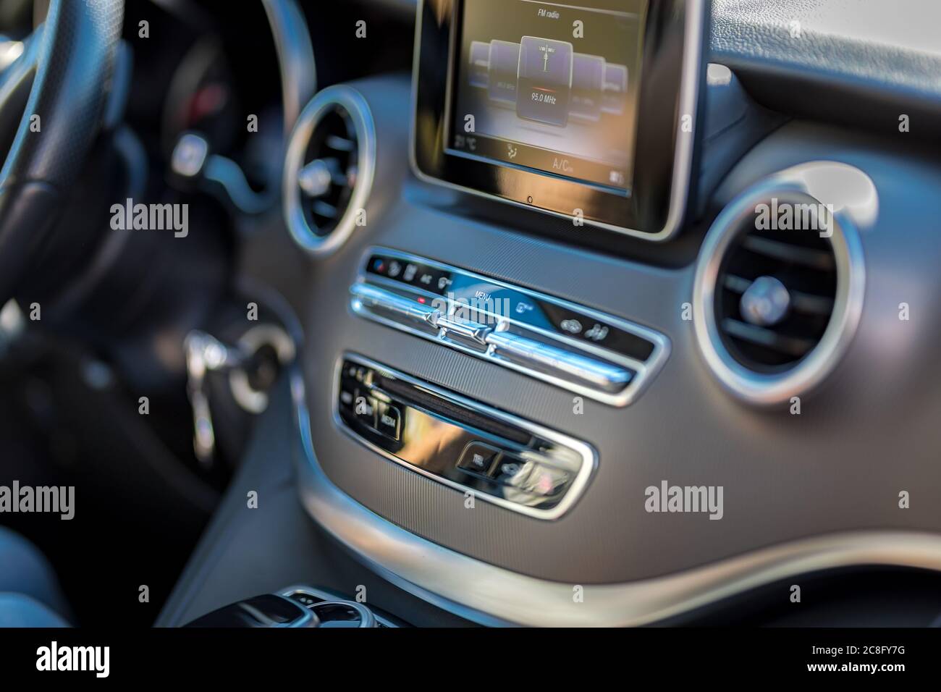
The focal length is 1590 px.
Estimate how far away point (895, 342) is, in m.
0.735
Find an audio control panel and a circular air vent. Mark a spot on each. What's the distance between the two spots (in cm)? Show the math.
Audio control panel: pixel (511, 325), depth ≈ 85.4 cm
Circular air vent: pixel (777, 294), depth ≈ 75.6 cm
Gap in the image plane ≈ 12.4 cm
Depth gap = 85.4 - 75.6 = 9.8 cm
Straight-line distance = √(gap in the image plane² + depth gap²) = √(12.4² + 9.8²) = 15.8 cm
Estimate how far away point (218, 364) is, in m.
1.089
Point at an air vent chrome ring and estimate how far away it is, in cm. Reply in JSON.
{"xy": [841, 301], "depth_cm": 73.7}
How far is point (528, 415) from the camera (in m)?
0.842
